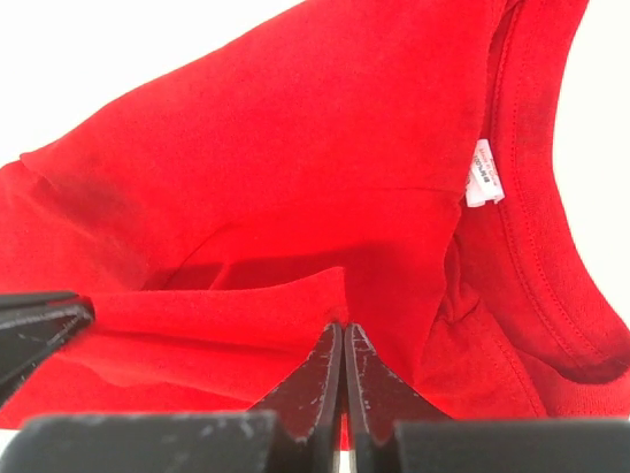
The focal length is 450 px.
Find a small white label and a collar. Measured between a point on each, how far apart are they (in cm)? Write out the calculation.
Small white label: at (482, 174), depth ≈ 17.3 cm
Collar: at (553, 288), depth ≈ 18.9 cm
Gap in the image plane ≈ 5.6 cm
Depth gap = 18.9 − 17.3 = 1.6 cm
Distance = √(gap in the image plane² + depth gap²) = √(5.6² + 1.6²) = 5.8 cm
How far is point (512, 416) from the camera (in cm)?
19.3
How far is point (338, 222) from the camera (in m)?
0.206
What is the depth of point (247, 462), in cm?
3.2
